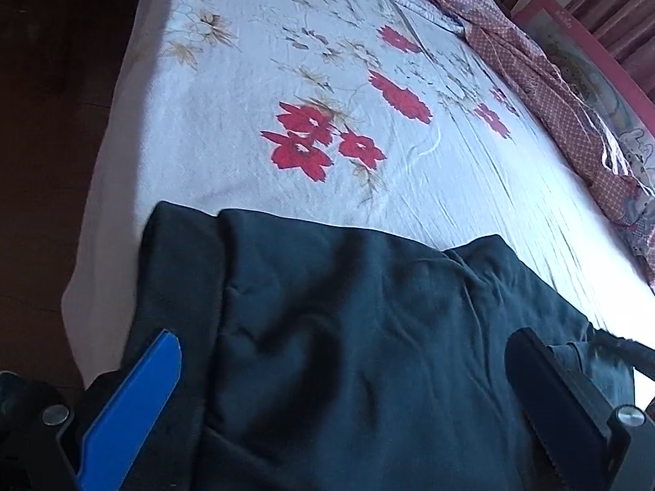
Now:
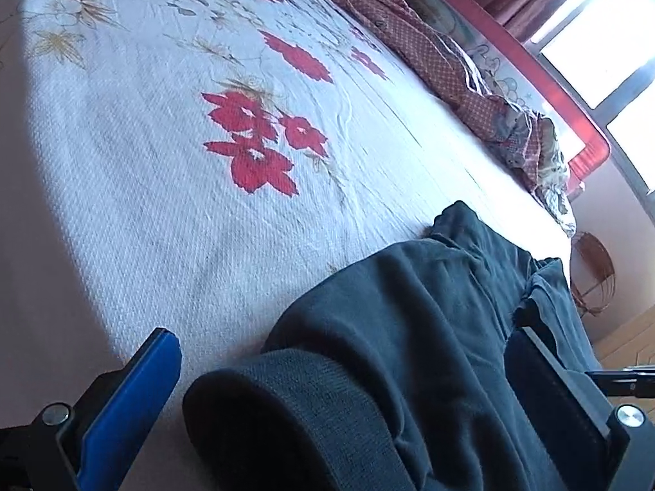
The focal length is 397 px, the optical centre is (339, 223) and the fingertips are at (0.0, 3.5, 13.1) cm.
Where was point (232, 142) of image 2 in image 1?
[285, 136]
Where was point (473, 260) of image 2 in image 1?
[475, 280]
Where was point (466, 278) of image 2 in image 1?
[455, 289]
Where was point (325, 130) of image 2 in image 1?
[388, 153]
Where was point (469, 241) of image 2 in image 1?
[487, 269]
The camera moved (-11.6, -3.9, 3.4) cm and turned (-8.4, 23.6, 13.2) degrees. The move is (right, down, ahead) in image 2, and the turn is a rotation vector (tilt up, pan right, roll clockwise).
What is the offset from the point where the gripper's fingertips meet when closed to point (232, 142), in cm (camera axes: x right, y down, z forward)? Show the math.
In image 1: (285, 136)
Lens distortion: small
Corrected for the turn = (285, 136) rotated by (8.4, -23.6, -13.2) degrees = (58, 91)
Disparity in x = 58 - 232 = -174 px
Pixels from centre = 58 - 339 = -281 px
Depth = (focal length * move right - pixels from centre * move ahead) / disparity = (397 * (-11.6) - (-281) * 3.4) / (-174) = (-4605.2 - (-955.4)) / (-174) = -3649.8 / (-174) = 21.0 cm
Right of the camera ~ -5.9 cm
Down from the camera ~ -4.4 cm
From the fingertips = (right, down, depth) - fingertips = (-5.9, -4.4, 21.0) - (0.0, 3.5, 13.1) = (-5.9, -7.9, 7.9) cm
Between the fingers? no
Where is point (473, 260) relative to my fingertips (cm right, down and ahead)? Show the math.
In image 1: (475, 280)
Lens distortion: small
Corrected for the turn = (475, 280) rotated by (8.4, -23.6, -13.2) degrees = (309, 207)
Disparity in x = 309 - 473 = -164 px
Pixels from centre = 309 - 339 = -30 px
Depth = (focal length * move right - pixels from centre * move ahead) / disparity = (397 * (-11.6) - (-30) * 3.4) / (-164) = (-4605.2 - (-102)) / (-164) = -4503.2 / (-164) = 27.5 cm
Right of the camera ~ 9.7 cm
Down from the camera ~ 2.7 cm
From the fingertips = (right, down, depth) - fingertips = (9.7, 2.7, 27.5) - (0.0, 3.5, 13.1) = (9.7, -0.8, 14.4) cm
Between the fingers? no
